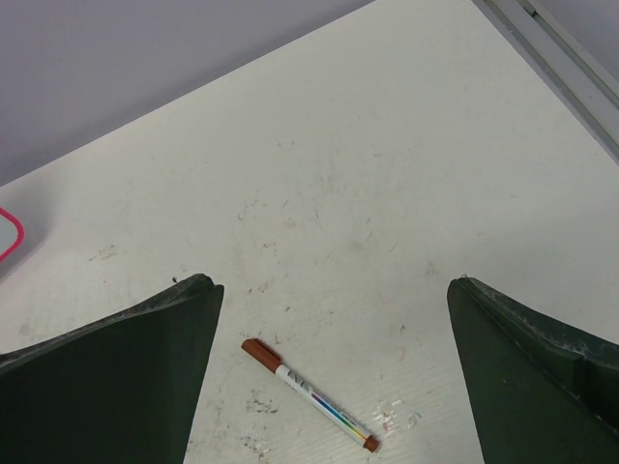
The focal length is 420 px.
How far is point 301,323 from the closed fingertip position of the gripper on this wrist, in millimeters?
233

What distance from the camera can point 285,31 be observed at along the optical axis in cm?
56.9

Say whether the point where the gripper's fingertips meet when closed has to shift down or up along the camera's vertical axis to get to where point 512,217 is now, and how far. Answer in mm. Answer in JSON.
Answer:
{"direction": "up", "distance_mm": 31}

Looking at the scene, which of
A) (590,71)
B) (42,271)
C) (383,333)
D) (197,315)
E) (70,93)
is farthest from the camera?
(70,93)

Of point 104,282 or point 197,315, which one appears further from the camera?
point 104,282

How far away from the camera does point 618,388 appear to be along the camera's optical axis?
5.6cm

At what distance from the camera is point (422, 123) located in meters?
0.427

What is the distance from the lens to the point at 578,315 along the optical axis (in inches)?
11.54

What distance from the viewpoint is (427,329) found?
0.330 m

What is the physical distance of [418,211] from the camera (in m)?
0.382

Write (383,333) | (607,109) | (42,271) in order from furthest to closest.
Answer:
(42,271), (607,109), (383,333)

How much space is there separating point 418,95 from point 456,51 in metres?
0.071

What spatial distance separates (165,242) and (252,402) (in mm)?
213

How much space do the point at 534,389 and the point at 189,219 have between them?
0.442 metres

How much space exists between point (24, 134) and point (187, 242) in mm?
341

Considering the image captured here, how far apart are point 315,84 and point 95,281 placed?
1.130 feet

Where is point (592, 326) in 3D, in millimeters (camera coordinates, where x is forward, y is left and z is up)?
(287, -205, -68)

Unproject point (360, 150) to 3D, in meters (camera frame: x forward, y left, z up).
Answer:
(0.441, -0.054, 0.086)

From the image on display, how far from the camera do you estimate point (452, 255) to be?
350 millimetres

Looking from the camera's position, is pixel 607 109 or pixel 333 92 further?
pixel 333 92

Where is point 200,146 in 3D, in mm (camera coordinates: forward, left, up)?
(535, 134, 107)

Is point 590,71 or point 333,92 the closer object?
point 590,71

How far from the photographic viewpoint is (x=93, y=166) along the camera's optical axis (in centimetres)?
59.8

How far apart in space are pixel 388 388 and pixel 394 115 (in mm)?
278

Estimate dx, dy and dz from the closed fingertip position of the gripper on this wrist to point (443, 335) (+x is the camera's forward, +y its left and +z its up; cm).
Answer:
(17.3, -9.7, -6.4)

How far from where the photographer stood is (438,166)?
0.396 meters

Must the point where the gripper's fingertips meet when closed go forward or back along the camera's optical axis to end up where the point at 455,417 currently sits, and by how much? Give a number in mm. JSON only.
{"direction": "forward", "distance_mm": 144}
